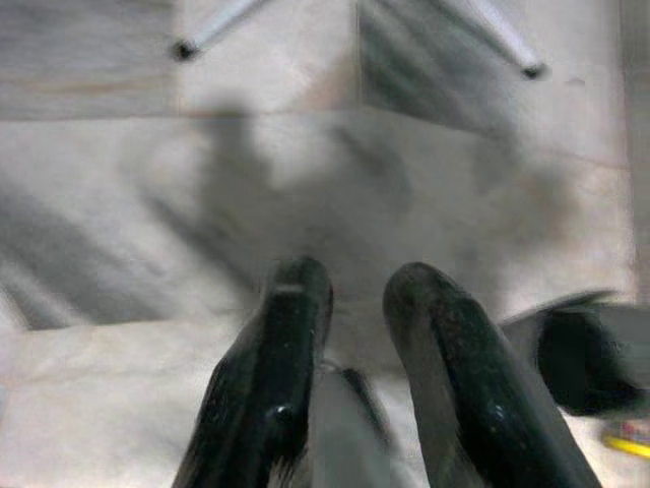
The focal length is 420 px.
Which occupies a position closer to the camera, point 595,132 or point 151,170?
point 151,170

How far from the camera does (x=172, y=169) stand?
61.4cm

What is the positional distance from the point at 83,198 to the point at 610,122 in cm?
92.1

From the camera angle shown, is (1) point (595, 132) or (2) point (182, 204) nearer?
(2) point (182, 204)

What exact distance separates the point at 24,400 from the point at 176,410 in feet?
0.655

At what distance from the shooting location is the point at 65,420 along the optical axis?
1.832 feet

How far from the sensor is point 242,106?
2.083 feet

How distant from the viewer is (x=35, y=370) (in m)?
0.560

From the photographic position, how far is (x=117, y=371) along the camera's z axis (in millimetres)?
575

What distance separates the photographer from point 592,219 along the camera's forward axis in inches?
28.68

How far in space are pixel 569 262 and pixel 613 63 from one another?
0.400 meters

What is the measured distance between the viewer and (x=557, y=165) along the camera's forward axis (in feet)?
2.421

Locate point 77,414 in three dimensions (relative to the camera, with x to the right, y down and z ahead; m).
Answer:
(-0.348, 0.235, 0.561)

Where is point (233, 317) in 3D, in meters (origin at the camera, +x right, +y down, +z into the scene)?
(-0.143, 0.110, 0.607)

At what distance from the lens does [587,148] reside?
2.479 ft

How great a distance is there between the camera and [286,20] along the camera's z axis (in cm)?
65.7

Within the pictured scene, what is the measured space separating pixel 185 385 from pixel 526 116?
2.372ft

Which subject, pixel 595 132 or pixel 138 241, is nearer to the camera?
pixel 138 241

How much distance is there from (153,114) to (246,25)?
20.1 cm

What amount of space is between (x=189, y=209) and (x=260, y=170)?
0.122m

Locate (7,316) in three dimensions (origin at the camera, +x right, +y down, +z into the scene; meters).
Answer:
(-0.446, 0.101, 0.563)
